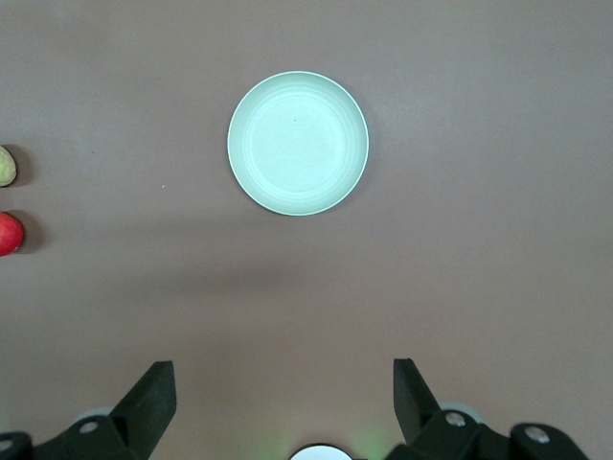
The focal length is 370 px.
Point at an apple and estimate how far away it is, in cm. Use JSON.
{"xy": [11, 229], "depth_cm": 60.3}
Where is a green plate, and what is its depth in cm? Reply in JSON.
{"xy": [299, 133], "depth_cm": 60.7}
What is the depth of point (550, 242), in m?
0.633
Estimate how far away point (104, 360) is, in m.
0.697
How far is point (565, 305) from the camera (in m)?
0.654
